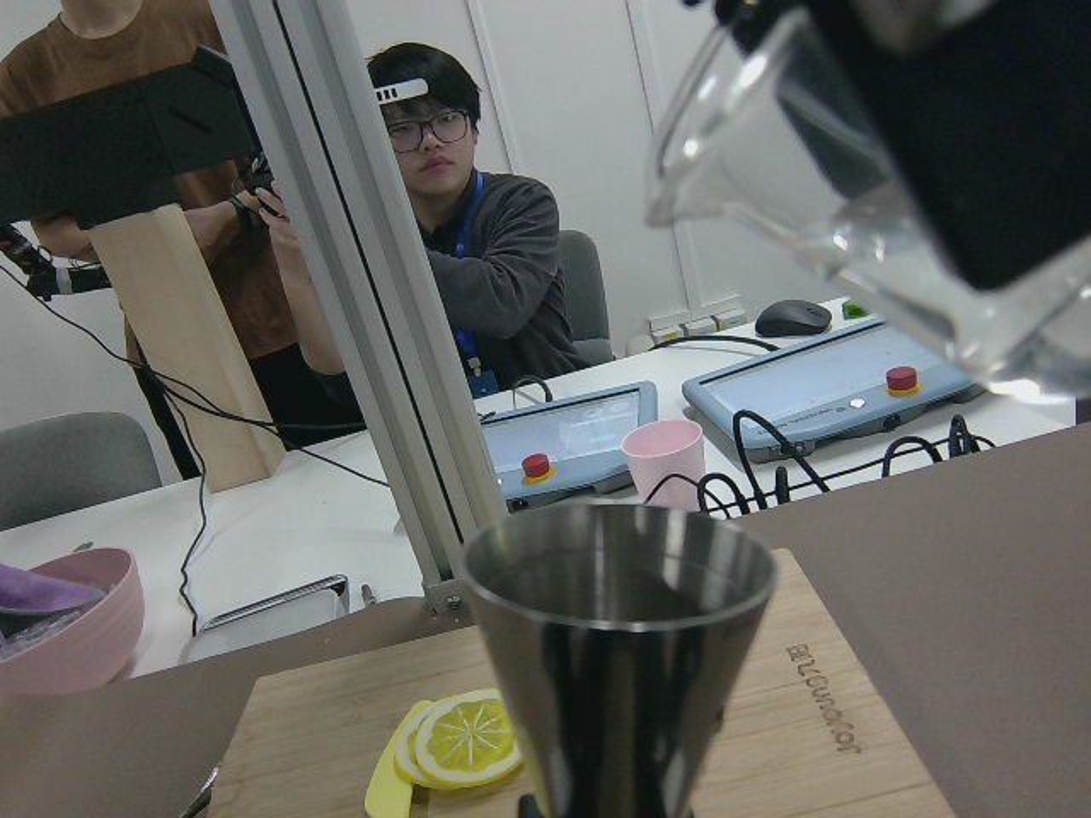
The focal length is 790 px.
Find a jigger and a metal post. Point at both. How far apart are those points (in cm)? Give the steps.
Jigger: at (616, 629), depth ~ 9.2 cm
Metal post: at (358, 307), depth ~ 44.4 cm
Gap in the image plane ~ 14.1 cm
Depth gap = 44.4 - 9.2 = 35.2 cm
Straight-line distance = sqrt(gap in the image plane**2 + depth gap**2) = sqrt(14.1**2 + 35.2**2) = 37.9 cm
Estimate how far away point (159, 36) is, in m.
1.534
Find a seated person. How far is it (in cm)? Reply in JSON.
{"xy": [496, 258], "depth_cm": 118.9}
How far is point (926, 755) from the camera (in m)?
0.333
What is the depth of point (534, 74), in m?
2.192
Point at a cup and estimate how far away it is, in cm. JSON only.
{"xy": [802, 152], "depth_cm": 12.3}
